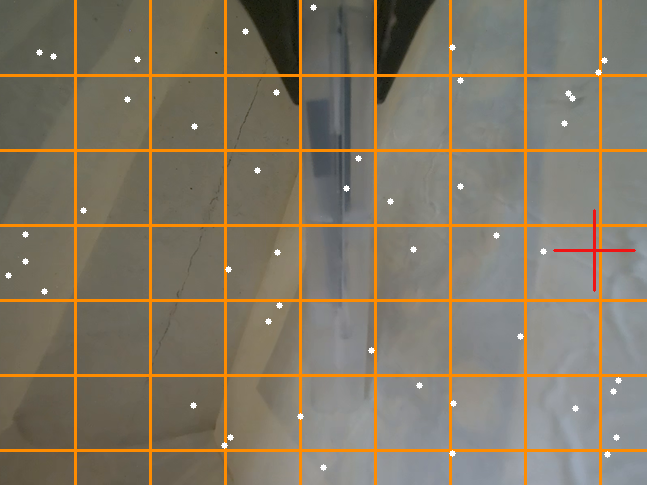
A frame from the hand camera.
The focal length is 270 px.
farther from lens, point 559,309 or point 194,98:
point 194,98
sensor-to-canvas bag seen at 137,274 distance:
20.4 centimetres
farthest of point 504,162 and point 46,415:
point 46,415
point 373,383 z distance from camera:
9.4 centimetres
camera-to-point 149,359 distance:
20.5 centimetres
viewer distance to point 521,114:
8.7 centimetres
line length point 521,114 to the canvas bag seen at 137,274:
24.0 centimetres
